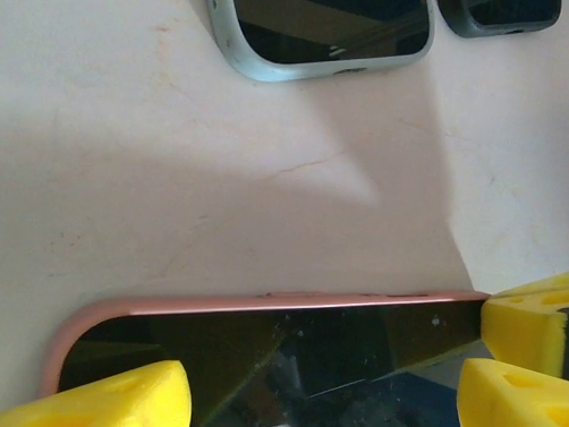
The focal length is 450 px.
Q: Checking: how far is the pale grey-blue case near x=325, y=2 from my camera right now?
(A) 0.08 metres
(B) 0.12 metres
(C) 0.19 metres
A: B
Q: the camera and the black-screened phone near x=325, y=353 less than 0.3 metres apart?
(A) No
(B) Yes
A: B
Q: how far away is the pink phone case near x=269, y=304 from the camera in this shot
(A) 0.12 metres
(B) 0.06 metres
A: A
